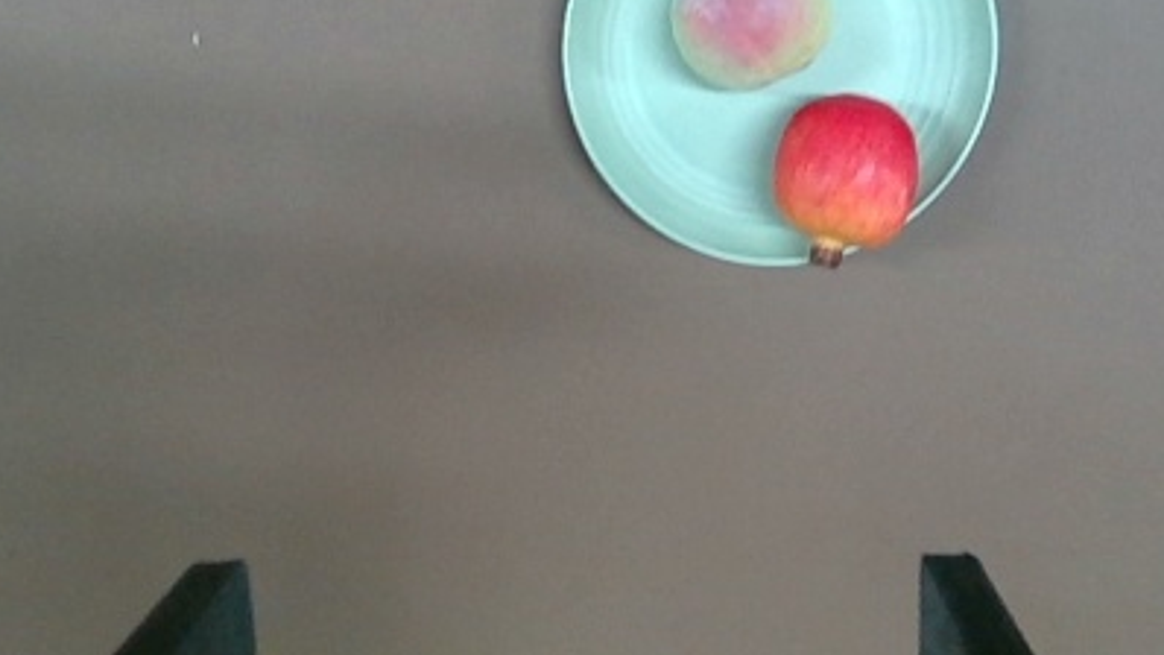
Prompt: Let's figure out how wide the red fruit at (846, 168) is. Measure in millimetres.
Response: 72 millimetres

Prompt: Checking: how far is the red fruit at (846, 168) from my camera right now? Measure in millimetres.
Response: 543 millimetres

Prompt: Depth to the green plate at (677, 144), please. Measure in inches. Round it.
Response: 24 inches

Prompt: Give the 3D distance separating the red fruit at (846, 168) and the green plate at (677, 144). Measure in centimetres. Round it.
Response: 11 centimetres

